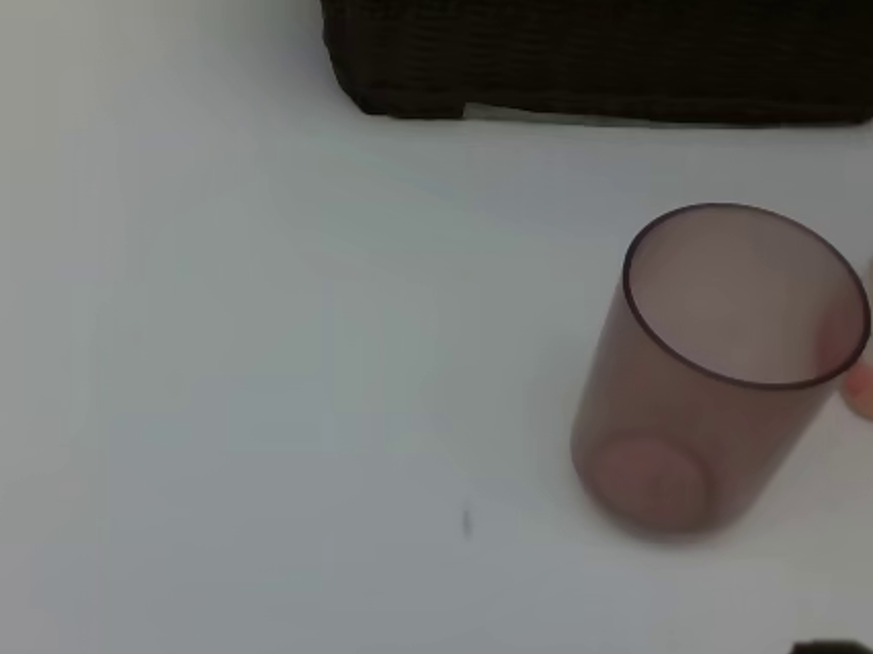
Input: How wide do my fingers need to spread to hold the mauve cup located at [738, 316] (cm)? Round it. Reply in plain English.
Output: A grasp on the mauve cup located at [738, 316] requires a jaw opening of about 7 centimeters.
